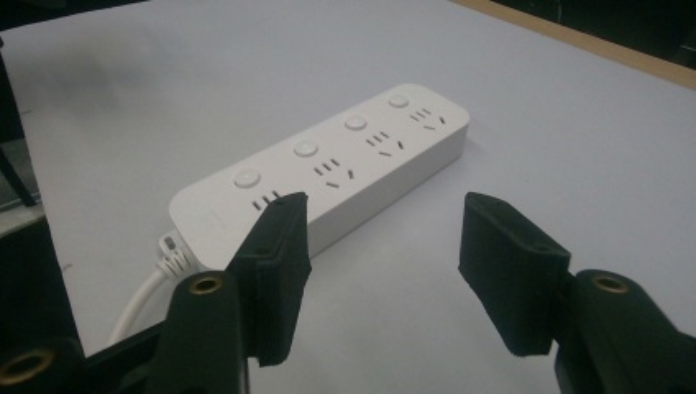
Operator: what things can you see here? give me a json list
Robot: ["white power strip", "white cable", "black gripper fingers", "pale grey tabletop"]
Operator: How far is the spot at pixel column 104, row 342 from me, looking through this camera?
Robot: Roughly 6.9 in.
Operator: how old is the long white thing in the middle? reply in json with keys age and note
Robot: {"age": null, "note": "can't tell its age from a photo"}
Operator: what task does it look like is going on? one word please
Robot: grasping
Operator: Looking at this photo, what's the depth of the spot at pixel column 217, row 224?
Robot: It's about 7.3 in away.
Operator: Which is farther from the spot the photo was taken from, the spot at pixel column 247, row 102 or the round switches near column 304, row 148?
Robot: My answer is the spot at pixel column 247, row 102.
